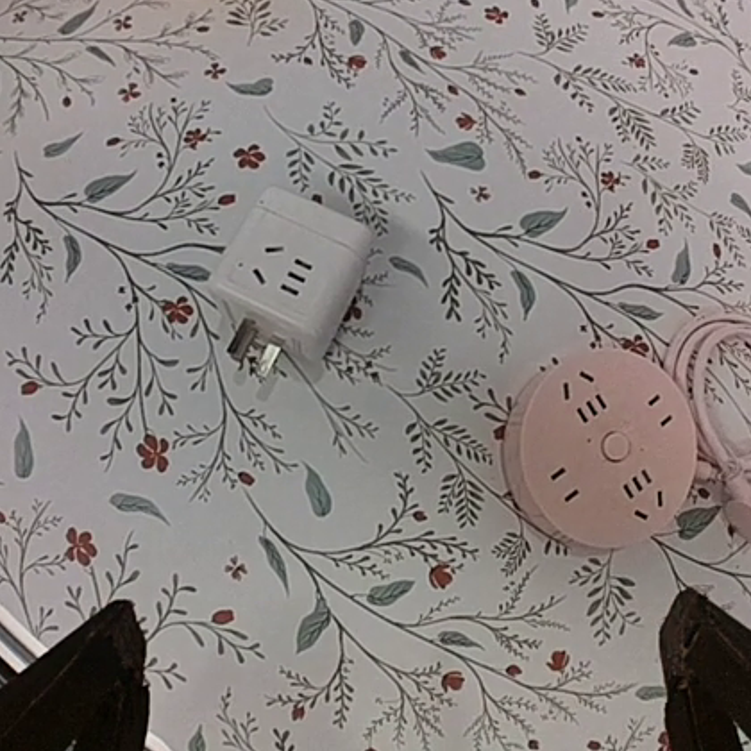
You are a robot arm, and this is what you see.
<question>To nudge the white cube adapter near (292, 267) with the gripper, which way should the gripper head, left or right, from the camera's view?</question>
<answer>left</answer>
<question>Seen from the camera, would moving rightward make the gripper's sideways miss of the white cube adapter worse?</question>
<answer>yes</answer>
